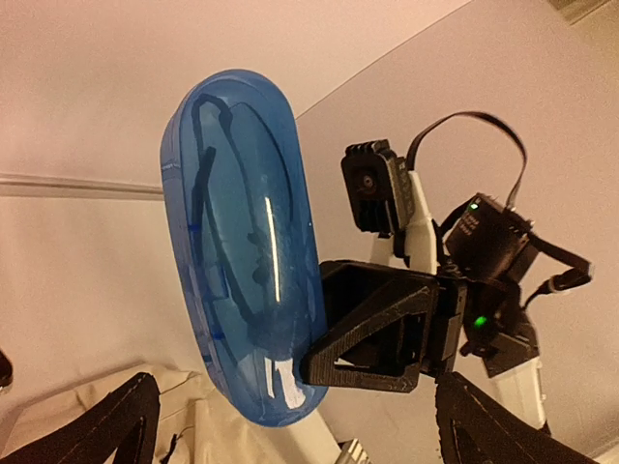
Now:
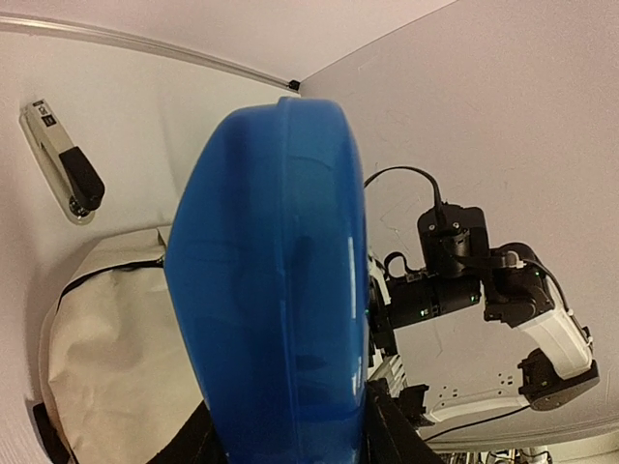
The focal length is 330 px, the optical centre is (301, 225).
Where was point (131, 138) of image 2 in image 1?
[35, 298]
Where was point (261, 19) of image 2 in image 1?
[151, 141]
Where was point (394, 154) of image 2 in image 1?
hidden
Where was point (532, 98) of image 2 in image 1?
[442, 166]
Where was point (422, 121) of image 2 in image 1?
[332, 213]
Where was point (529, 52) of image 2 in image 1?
[432, 118]
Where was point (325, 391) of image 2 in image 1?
moved
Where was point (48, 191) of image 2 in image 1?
out of view
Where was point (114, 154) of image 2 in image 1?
[21, 317]
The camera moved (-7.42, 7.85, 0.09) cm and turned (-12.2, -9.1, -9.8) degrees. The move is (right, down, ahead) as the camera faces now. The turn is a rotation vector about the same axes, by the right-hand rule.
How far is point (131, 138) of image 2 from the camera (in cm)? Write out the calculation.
Same point in image 1: (35, 298)
Lens distortion: too large to triangulate
Estimated depth ≈ 39.3 cm
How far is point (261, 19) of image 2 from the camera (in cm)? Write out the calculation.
Same point in image 1: (151, 141)
Lens distortion: too large to triangulate
Estimated depth ≈ 53.1 cm
